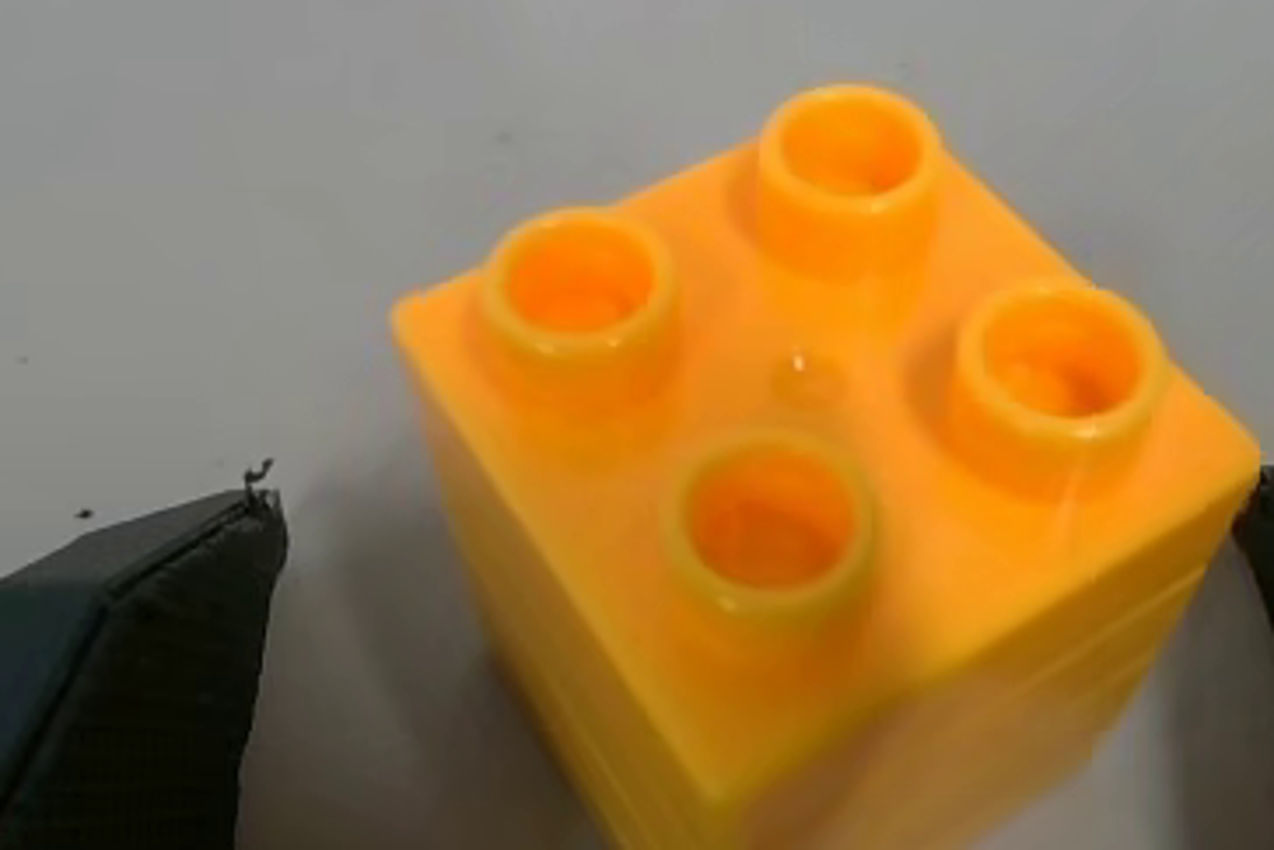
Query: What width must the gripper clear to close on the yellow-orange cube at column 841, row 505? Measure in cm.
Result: Around 4.0 centimeters, I'd say.
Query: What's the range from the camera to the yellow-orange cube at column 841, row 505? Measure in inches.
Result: Looks like 2.6 inches.
